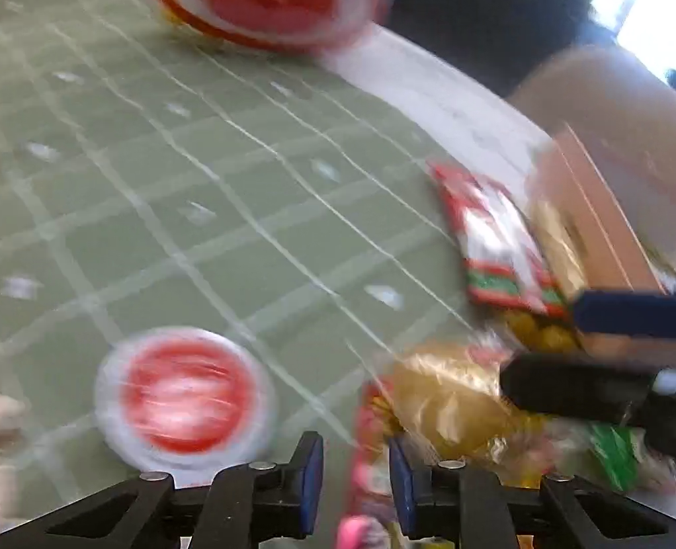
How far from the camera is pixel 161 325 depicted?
0.660 feet

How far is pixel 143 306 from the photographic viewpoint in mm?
205

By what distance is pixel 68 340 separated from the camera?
181 mm

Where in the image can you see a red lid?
(186, 397)

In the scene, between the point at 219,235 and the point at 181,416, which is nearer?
the point at 181,416

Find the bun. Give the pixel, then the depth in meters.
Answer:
[451,397], 0.166 meters

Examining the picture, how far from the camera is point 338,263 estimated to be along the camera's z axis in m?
0.261

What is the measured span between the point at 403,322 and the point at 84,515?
19.2 cm

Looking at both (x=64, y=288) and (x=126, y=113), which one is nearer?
(x=64, y=288)

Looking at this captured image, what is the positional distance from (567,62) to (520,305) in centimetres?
67.6

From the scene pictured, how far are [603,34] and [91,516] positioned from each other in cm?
239.4

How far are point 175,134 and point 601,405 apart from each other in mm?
284

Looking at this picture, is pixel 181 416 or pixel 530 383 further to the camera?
pixel 181 416

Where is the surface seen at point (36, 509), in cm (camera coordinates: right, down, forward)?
(-10.4, 7.7, 13.1)

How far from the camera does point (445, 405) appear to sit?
166 millimetres

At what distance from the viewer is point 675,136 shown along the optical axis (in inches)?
25.20

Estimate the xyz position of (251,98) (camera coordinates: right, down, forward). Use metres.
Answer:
(-0.066, -0.135, 0.359)

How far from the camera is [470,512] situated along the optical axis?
3.07 inches

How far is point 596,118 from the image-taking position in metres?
0.710

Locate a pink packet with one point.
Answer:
(362, 538)
